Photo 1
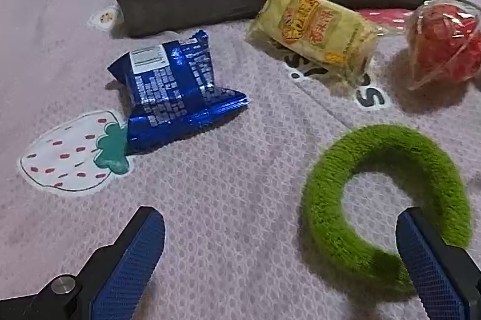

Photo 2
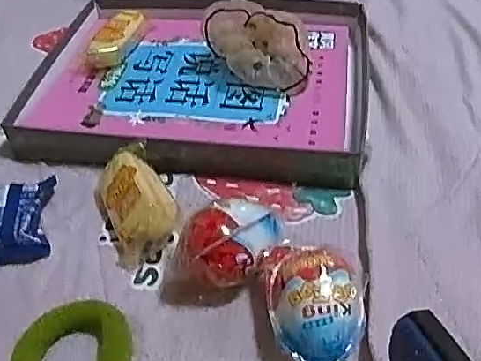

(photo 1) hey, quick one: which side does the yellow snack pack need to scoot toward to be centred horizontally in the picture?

Left.

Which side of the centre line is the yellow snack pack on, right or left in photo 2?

Left.

